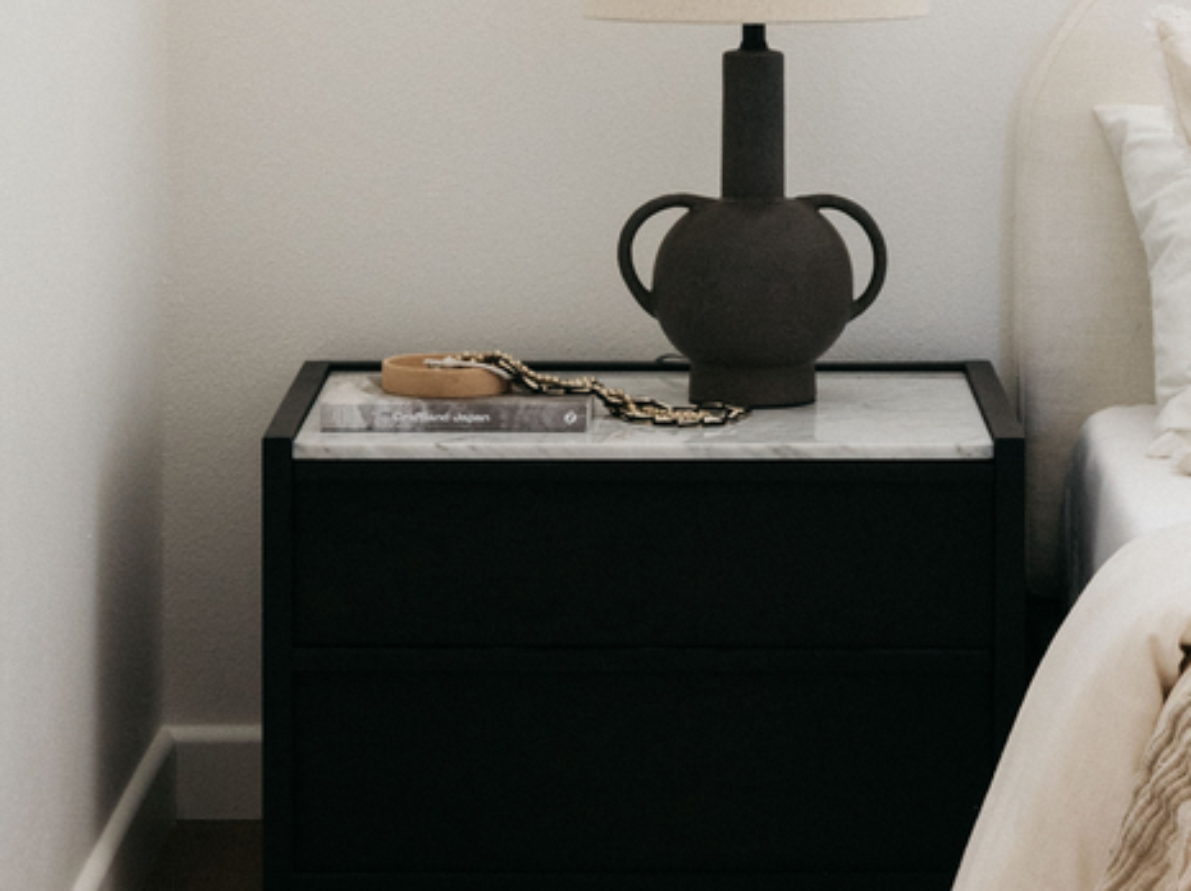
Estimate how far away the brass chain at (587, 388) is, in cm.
245.3
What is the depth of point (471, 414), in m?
2.38
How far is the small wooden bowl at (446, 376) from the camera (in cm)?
244.1
